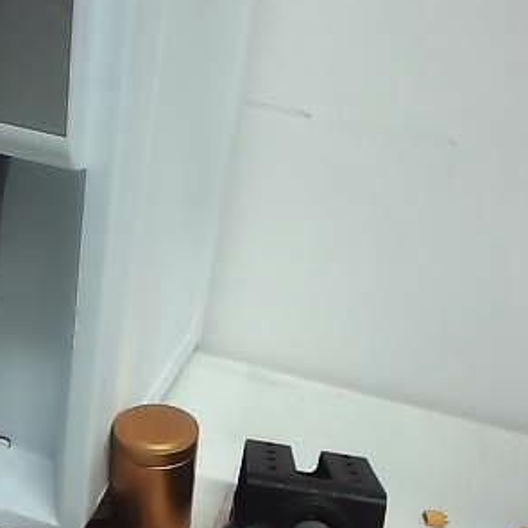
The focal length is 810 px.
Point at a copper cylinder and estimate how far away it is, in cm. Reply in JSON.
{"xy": [153, 434], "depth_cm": 42.5}
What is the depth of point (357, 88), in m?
0.542
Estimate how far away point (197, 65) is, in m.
0.425
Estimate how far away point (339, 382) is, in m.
0.637
